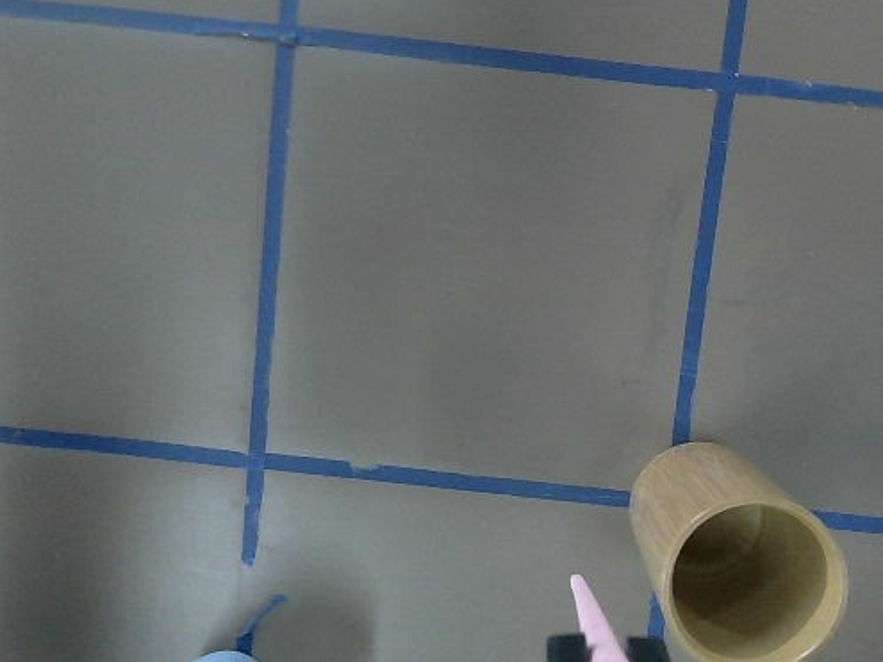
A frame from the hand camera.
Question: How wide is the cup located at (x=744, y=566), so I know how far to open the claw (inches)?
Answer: Around 3 in, I'd say.

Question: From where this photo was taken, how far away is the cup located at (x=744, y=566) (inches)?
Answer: I'd say 18 in.

